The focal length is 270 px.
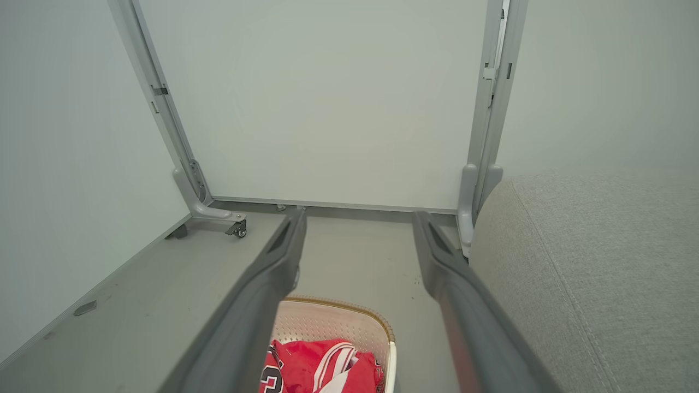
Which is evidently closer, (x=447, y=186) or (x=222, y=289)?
(x=222, y=289)

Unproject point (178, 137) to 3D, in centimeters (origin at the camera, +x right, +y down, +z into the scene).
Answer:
(-60.7, -20.9, 95.0)

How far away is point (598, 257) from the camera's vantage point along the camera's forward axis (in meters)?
0.288

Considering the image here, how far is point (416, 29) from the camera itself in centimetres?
64.7

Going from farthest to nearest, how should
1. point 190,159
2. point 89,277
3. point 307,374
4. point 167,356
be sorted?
1. point 190,159
2. point 89,277
3. point 167,356
4. point 307,374

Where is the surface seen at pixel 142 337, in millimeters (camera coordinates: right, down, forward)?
(-512, 353, 650)

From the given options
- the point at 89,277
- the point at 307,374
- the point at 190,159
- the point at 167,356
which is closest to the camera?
the point at 307,374

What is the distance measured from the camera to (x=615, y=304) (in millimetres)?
243

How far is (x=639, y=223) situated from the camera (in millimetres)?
311

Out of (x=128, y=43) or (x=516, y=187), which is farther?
(x=128, y=43)

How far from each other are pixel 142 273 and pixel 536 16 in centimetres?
129.5

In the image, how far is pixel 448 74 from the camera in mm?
679

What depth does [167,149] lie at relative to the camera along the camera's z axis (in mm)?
869

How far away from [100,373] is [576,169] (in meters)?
1.065

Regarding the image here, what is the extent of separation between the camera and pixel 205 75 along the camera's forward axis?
833mm

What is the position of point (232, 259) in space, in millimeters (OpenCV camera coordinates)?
(-375, 207, 865)

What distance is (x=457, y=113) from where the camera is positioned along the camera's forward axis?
2.360 ft

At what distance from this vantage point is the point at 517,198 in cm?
44.5

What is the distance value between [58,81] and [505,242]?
97.6 centimetres

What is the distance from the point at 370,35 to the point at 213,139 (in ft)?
2.087

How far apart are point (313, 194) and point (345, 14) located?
0.556m

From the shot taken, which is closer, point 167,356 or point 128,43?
point 167,356

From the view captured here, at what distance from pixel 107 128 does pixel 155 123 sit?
0.143 metres
